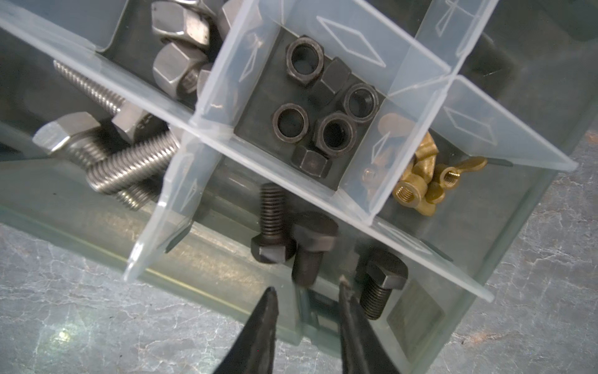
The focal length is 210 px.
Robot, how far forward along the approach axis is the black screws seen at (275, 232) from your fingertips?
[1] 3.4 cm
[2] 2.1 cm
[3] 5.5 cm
1

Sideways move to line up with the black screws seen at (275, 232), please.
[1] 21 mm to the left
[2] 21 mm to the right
1

